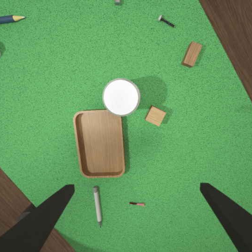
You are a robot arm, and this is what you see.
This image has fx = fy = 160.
(1) What's the depth of the can near (121, 97) in this frame?
Solution: About 12.0 inches
(2) How far from the camera would you say the tray near (100, 143) is?
Solution: About 17.5 inches
(3) Determine the additional camera distance of the marker near (97, 205) over the bolt near (165, 21).
Solution: About 4.9 inches
(4) Which one's nearer, point (44, 99) or the block near (155, 115)?
Solution: The block near (155, 115)
(5) How far apart, point to point, are the block near (155, 115) and the tray near (100, 143)?
Solution: About 6.9 inches
(6) Quick check: how far is the can near (121, 97) from the bolt near (165, 21)?
Solution: About 8.5 inches
(7) Is point (137, 41) in excess of 27 inches from the lens?
Solution: No
